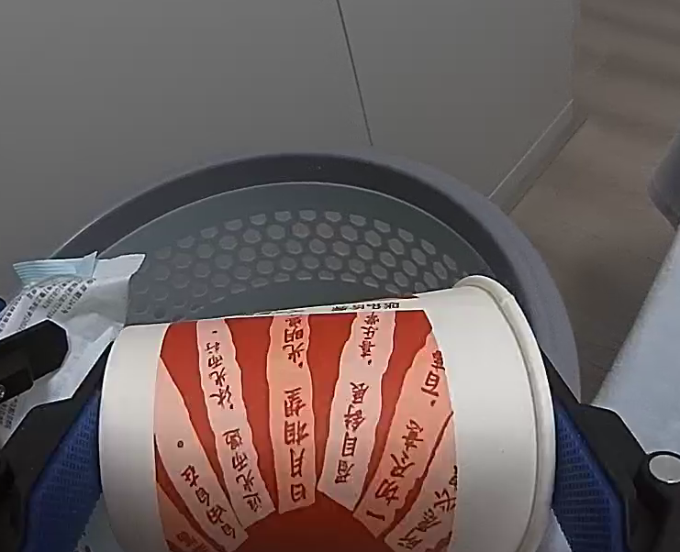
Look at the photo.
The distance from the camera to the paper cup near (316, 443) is 0.093 m.
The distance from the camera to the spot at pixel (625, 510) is 0.072 m.
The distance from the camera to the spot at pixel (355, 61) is 0.489 m.
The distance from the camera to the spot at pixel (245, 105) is 0.426 m.
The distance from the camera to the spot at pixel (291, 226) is 0.315 m.
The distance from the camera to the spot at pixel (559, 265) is 0.778 m.
